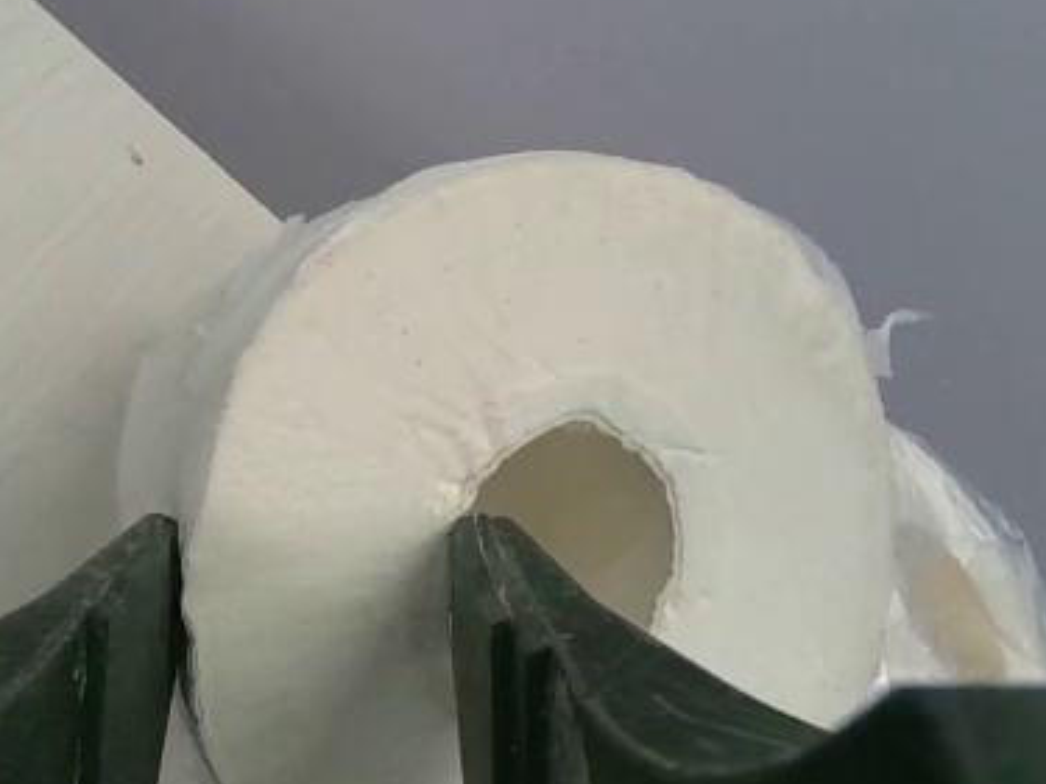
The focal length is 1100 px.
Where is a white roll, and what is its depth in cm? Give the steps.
Position in the image: (589, 347)
Edge pixels: (193, 719), (834, 293)
Apparent span = √((834 - 193)² + (719 - 293)²) = 770 px
True span ≈ 10.4 cm
Depth = focal length · true span / apparent span = 1100 · 10.4 / 770 = 14.9 cm
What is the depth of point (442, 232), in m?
0.140
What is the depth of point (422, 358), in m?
0.141
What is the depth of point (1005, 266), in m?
0.345
